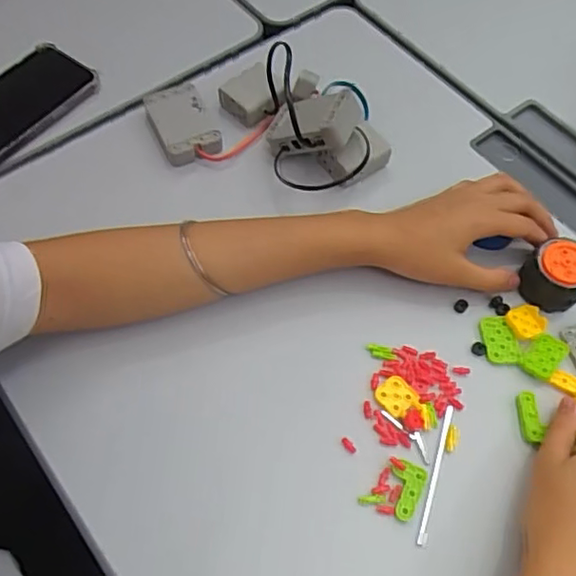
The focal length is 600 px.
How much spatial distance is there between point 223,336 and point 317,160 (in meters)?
0.19

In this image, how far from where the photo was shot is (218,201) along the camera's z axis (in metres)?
0.55

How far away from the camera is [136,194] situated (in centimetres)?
55.8

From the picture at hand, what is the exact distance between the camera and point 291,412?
0.44 m

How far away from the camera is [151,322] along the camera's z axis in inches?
18.04

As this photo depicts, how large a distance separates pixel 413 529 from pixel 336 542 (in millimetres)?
52

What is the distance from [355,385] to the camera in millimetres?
448

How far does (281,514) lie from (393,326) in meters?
0.16

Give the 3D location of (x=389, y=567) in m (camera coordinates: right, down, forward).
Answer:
(0.066, 0.182, 0.393)

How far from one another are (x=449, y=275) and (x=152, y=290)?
226 mm

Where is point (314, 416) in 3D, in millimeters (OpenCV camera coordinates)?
(19, 93, 437)

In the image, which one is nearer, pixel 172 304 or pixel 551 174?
pixel 172 304

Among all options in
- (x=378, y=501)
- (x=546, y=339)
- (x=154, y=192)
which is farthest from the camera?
(x=154, y=192)

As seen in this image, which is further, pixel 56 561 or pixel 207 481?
pixel 56 561

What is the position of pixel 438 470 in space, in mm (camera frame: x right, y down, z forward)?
(105, 127, 421)

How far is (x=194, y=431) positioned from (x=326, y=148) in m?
0.25

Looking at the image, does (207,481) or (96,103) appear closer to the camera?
(207,481)

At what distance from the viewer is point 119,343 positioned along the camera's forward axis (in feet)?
1.50

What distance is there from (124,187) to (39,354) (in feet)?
0.59

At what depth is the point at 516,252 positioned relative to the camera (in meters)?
0.52

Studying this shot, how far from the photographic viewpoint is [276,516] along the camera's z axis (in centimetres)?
41.7

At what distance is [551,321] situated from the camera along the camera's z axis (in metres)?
0.48

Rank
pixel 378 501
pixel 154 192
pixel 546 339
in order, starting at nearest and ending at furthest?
pixel 378 501 < pixel 546 339 < pixel 154 192
